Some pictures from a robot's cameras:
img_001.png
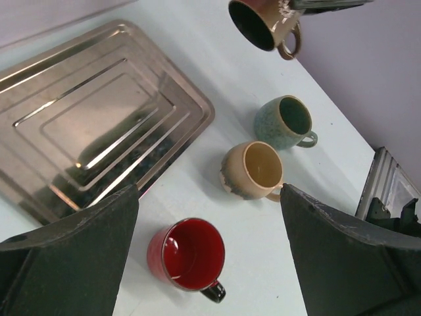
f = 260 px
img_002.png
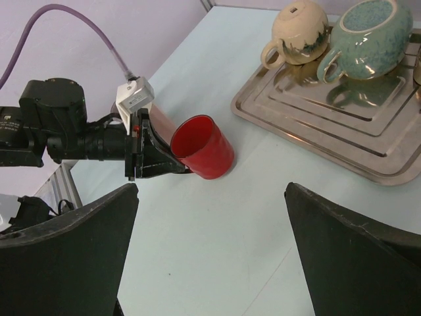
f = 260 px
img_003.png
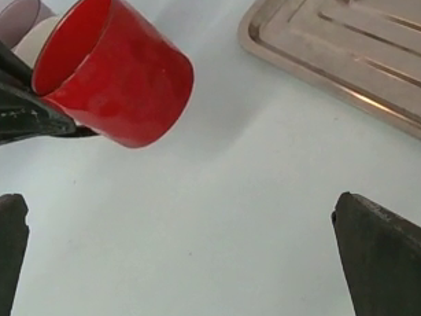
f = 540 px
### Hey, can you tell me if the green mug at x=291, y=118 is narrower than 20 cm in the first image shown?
yes

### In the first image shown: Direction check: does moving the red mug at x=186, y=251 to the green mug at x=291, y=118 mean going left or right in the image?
right

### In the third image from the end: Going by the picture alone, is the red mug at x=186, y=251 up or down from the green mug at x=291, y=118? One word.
down

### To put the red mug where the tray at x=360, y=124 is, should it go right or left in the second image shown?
right

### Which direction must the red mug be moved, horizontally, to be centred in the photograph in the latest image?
right

